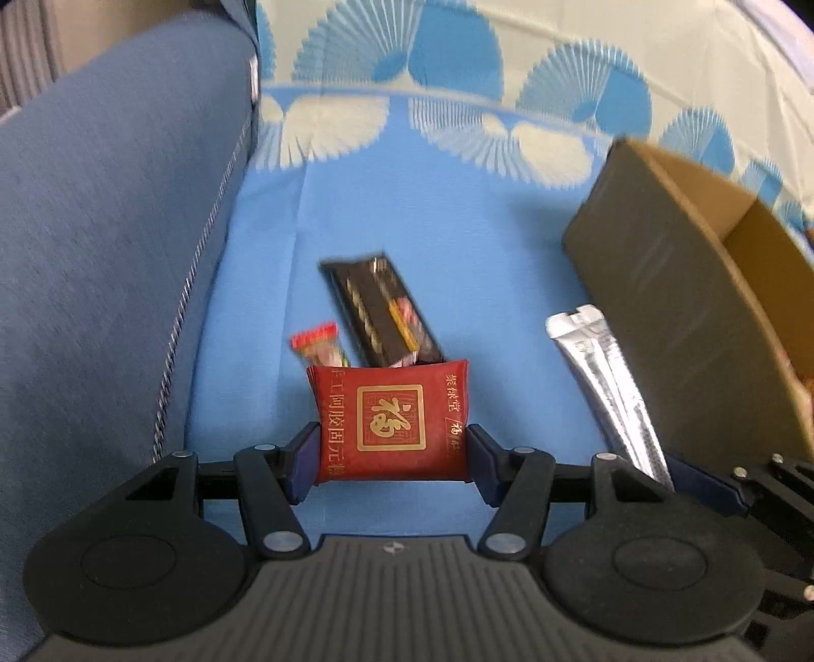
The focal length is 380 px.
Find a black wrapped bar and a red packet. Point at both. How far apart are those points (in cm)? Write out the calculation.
Black wrapped bar: at (382, 310), depth ≈ 25.2 cm
Red packet: at (391, 419), depth ≈ 14.5 cm
Gap across the image ≈ 5.1 cm
Depth gap = 25.2 - 14.5 = 10.7 cm
Straight-line distance = √(gap across the image² + depth gap²) = √(5.1² + 10.7²) = 11.9 cm
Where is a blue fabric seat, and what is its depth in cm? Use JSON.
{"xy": [458, 244], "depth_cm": 32.2}
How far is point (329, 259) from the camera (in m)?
0.292
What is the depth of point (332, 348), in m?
0.240
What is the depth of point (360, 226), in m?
0.319
